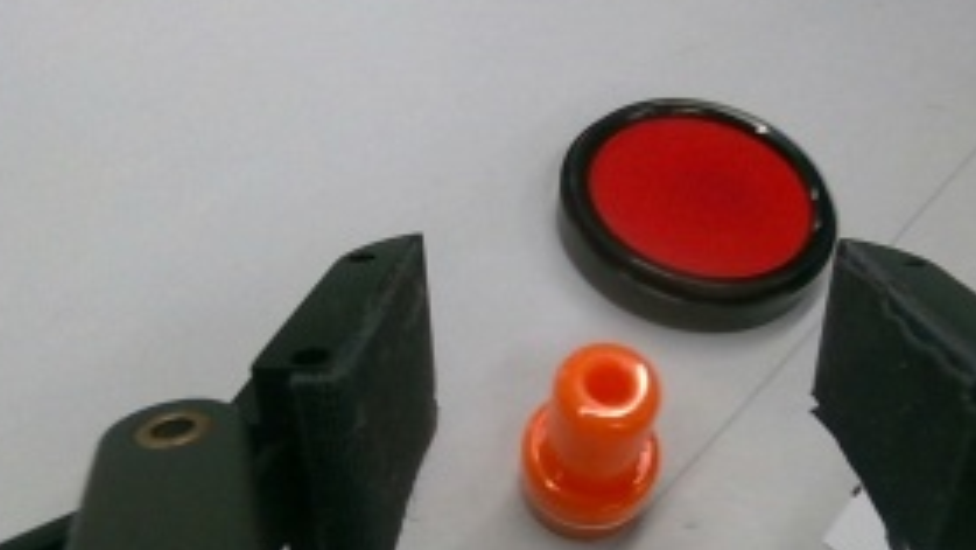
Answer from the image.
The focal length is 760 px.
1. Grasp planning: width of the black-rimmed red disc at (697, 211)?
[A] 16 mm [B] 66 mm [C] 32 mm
B
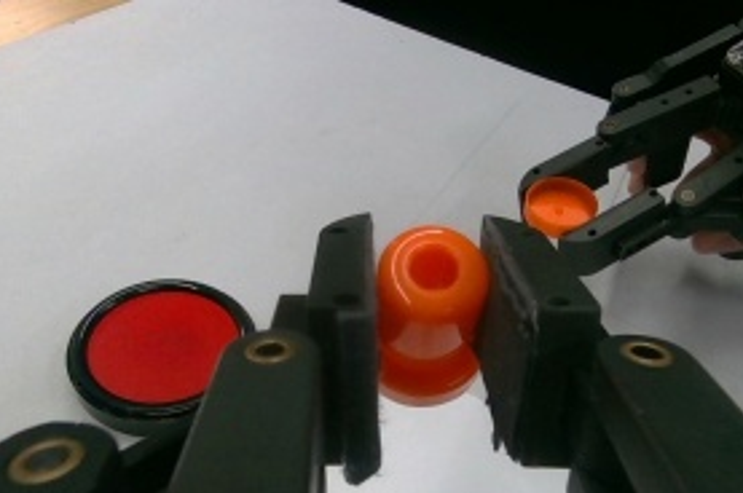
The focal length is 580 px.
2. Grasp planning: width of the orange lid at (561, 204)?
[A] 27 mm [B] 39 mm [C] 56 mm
A
